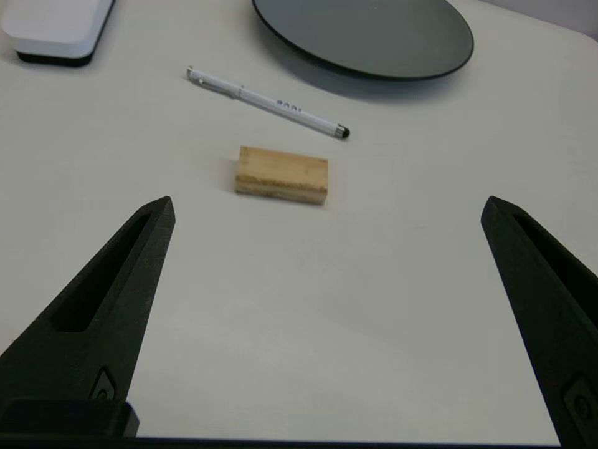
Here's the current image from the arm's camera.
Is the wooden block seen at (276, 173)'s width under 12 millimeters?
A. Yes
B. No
B
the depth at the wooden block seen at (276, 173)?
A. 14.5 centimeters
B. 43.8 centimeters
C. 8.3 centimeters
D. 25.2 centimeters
D
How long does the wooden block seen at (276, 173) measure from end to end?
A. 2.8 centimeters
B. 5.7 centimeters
B
